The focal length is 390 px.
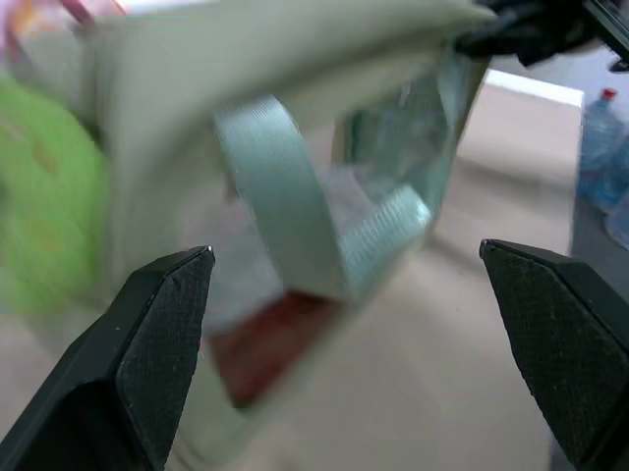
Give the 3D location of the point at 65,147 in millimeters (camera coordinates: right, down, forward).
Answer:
(-59, -21, 90)

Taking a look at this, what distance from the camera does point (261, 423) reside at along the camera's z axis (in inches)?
6.71

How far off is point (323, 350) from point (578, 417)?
14.7 cm

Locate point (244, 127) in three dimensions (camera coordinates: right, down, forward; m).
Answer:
(-0.019, -0.029, 0.103)

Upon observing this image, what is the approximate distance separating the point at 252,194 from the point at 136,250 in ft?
0.109

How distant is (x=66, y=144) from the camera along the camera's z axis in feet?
0.297

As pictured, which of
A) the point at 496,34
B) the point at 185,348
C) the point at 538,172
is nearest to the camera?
the point at 185,348

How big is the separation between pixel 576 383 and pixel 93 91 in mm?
124

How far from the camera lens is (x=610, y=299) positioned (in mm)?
66

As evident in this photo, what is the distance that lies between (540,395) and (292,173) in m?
0.079

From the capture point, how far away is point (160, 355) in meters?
0.068

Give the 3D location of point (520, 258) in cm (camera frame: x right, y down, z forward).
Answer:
(4.5, 0.5, 8.4)

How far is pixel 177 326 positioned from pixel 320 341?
0.140 meters

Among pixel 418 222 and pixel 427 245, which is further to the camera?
pixel 427 245

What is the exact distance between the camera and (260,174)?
10.6cm

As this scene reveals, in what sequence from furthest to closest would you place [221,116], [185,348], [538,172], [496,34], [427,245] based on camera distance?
[538,172], [427,245], [496,34], [221,116], [185,348]

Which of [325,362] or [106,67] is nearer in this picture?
[106,67]

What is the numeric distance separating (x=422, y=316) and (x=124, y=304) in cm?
19.2

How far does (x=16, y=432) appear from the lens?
50 mm

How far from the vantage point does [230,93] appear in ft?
0.336

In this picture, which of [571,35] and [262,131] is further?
[571,35]

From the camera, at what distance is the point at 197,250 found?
9.1 cm

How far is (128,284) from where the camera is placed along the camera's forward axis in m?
0.074
